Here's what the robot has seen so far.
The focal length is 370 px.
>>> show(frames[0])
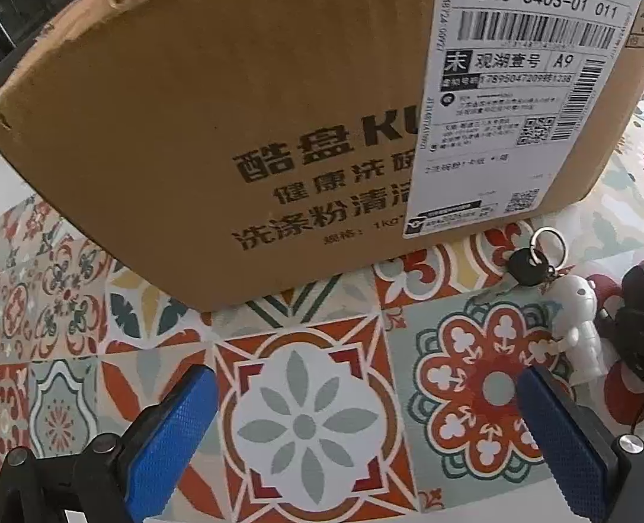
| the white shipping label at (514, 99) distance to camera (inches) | 3.8 |
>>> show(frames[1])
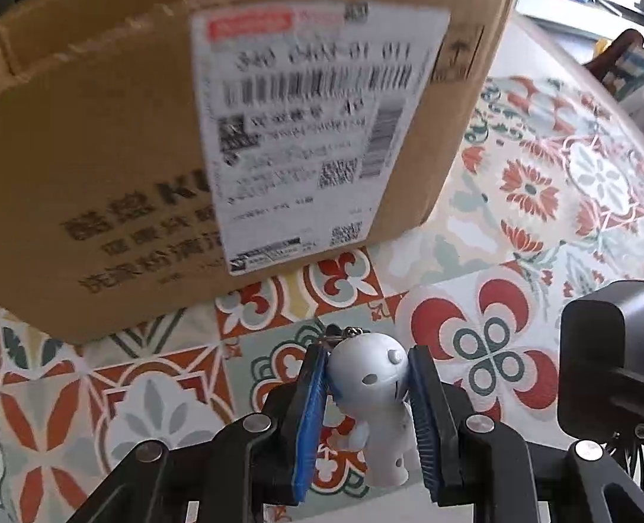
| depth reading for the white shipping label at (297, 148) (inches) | 4.7 |
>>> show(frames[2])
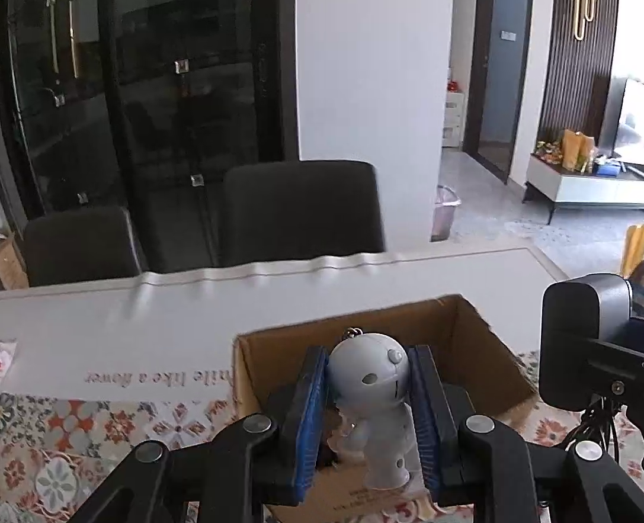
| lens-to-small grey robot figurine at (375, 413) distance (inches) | 4.1 |
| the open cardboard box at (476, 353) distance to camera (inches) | 13.5 |
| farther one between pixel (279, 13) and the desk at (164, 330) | pixel (279, 13) |
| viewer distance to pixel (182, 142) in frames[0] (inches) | 3.6 |
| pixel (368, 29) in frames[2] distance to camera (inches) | 45.6 |
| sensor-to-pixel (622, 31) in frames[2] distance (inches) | 64.6 |
